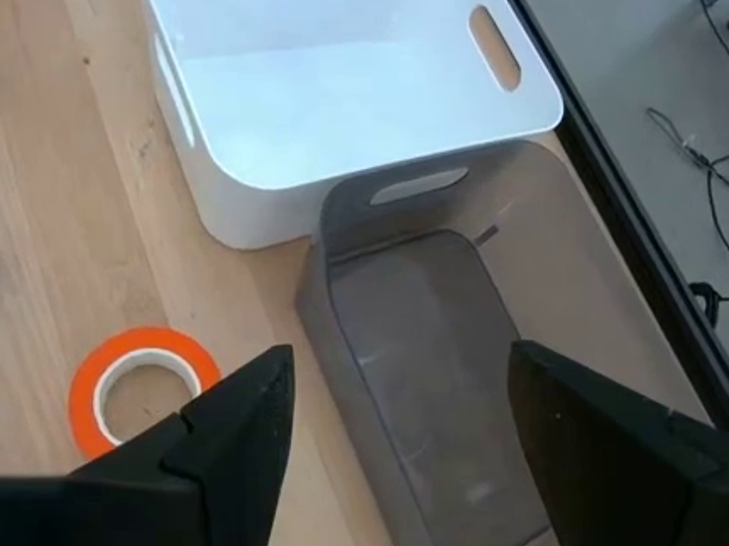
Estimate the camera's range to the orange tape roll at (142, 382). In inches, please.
9.7 in.
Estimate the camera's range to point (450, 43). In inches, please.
13.7 in.
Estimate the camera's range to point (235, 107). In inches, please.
12.5 in.
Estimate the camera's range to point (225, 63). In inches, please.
12.8 in.
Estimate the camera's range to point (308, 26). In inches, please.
13.1 in.
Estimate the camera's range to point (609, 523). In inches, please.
2.9 in.
